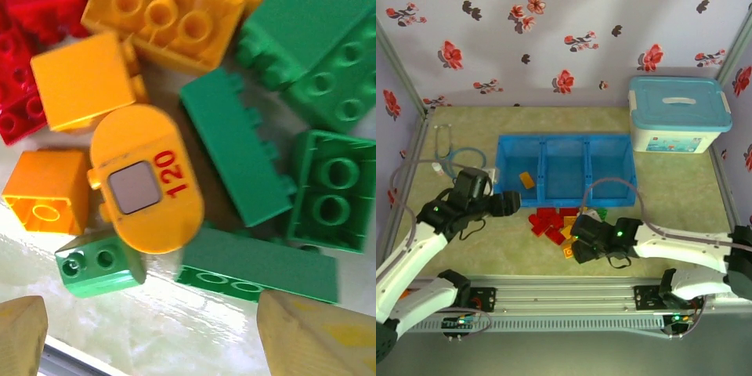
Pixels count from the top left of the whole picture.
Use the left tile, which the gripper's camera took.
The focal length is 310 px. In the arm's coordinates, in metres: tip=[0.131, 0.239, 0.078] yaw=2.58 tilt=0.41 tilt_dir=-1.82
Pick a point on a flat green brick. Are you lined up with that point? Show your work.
Flat green brick: pixel (258, 265)
Going straight down, the gripper lands at: (168, 252)
Error right in the image ≈ 0.040 m
Error up in the image ≈ 0.003 m
Image right, in the arm's axes = (cos(yaw), sin(yaw)) = (cos(2.58), sin(2.58)) = (-0.846, 0.533)
Image up, in the arm's axes = (-sin(yaw), cos(yaw)) = (-0.533, -0.846)
Move = error right * image right + error up * image up = 0.040 * (-0.846, 0.533) + 0.003 * (-0.533, -0.846) = (-0.035, 0.019) m
Target = tip + move = (0.131, 0.239) + (-0.035, 0.019) = (0.096, 0.258) m
Length of the move = sqrt((-0.035)^2 + 0.019^2) = 0.040 m
Lined up (within 0.02 m)? 0.040 >= 0.02, so no
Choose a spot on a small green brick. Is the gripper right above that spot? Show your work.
Small green brick: pixel (98, 265)
Going straight down, the gripper lands at: (168, 252)
Error right in the image ≈ -0.027 m
Error up in the image ≈ 0.002 m
Image right, in the arm's axes = (cos(yaw), sin(yaw)) = (cos(2.58), sin(2.58)) = (-0.846, 0.533)
Image up, in the arm's axes = (-sin(yaw), cos(yaw)) = (-0.533, -0.846)
Move = error right * image right + error up * image up = -0.027 * (-0.846, 0.533) + 0.002 * (-0.533, -0.846) = (0.022, -0.016) m
Target = tip + move = (0.131, 0.239) + (0.022, -0.016) = (0.153, 0.223) m
Length of the move = sqrt(0.022^2 + (-0.016)^2) = 0.027 m
Lined up (within 0.02 m)? 0.027 >= 0.02, so no
